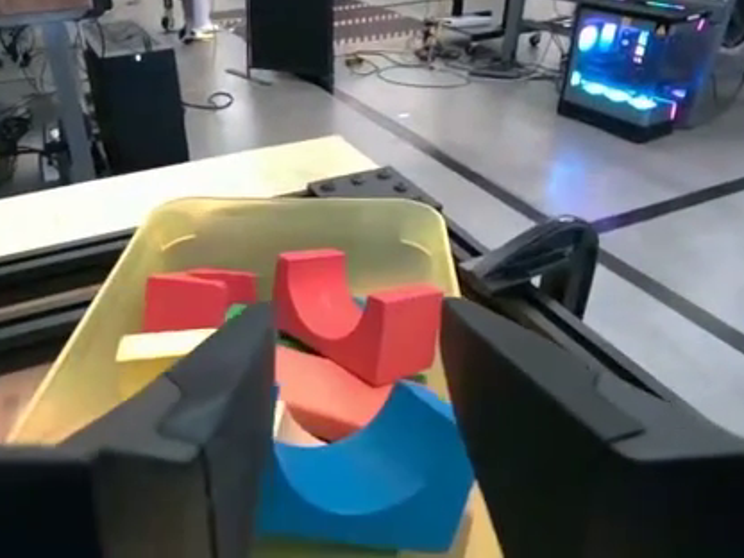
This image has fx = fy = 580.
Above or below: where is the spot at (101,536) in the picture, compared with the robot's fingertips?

below

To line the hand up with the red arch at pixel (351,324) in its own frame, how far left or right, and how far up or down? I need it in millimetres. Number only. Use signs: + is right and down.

8, 44

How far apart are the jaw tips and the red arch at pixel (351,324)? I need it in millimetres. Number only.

94

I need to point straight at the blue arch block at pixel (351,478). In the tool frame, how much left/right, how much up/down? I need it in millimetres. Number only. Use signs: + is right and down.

2, 41

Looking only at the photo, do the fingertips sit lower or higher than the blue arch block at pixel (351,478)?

higher

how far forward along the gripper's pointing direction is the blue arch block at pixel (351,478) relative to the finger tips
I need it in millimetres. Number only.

7

